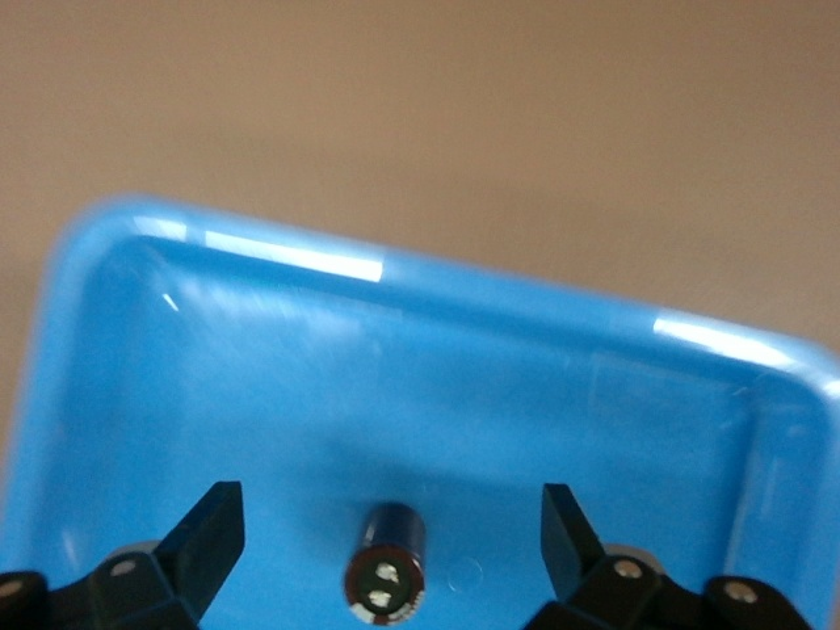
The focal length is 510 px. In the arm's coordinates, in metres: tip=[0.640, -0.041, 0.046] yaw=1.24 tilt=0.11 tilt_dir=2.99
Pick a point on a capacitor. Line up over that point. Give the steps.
Capacitor: at (383, 578)
Where the gripper would land: (403, 466)
Error right in the image ≈ -0.003 m
Error up in the image ≈ -0.019 m
Image right, in the arm's axes = (cos(yaw), sin(yaw)) = (cos(1.24), sin(1.24)) = (0.325, 0.946)
Image up, in the arm's axes = (-sin(yaw), cos(yaw)) = (-0.946, 0.325)
Move = error right × image right + error up × image up = -0.003 × (0.325, 0.946) + (-0.019) × (-0.946, 0.325) = (0.017, -0.009) m
New position = tip + move = (0.640, -0.041) + (0.017, -0.009) = (0.657, -0.050) m
Length of the move = √(0.017² + (-0.009)²) = 0.019 m
Lined up before moving (within 0.02 m)? 0.019 < 0.02, so yes
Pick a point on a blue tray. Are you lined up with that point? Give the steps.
Blue tray: at (331, 373)
Where the gripper would land: (403, 466)
Error right in the image ≈ -0.030 m
Error up in the image ≈ 0.041 m
Image right, in the arm's axes = (cos(yaw), sin(yaw)) = (cos(1.24), sin(1.24)) = (0.325, 0.946)
Image up, in the arm's axes = (-sin(yaw), cos(yaw)) = (-0.946, 0.325)
Move = error right × image right + error up × image up = -0.030 × (0.325, 0.946) + 0.041 × (-0.946, 0.325) = (-0.049, -0.015) m
New position = tip + move = (0.640, -0.041) + (-0.049, -0.015) = (0.591, -0.056) m
Length of the move = √((-0.049)² + (-0.015)²) = 0.051 m
Lined up (within 0.02 m)? 0.051 ≥ 0.02, so no
